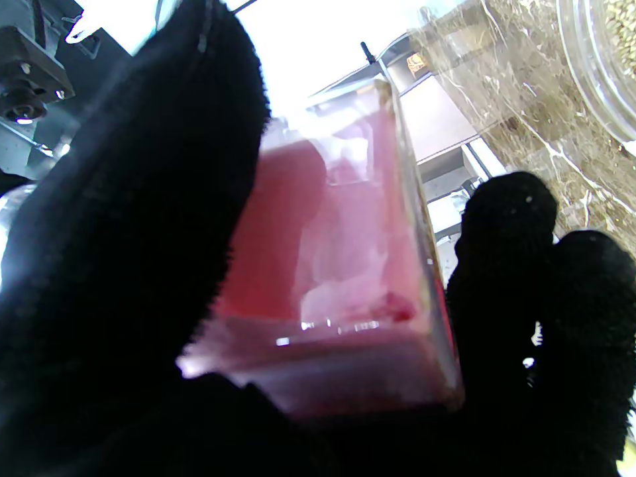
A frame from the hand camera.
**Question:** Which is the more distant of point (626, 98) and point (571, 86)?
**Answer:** The more distant is point (571, 86).

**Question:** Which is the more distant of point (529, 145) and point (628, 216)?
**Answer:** The more distant is point (529, 145).

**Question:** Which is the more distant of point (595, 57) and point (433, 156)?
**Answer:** The more distant is point (433, 156).

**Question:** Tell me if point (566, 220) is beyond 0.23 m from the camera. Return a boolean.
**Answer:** True

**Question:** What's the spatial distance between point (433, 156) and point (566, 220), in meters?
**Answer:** ~0.380 m

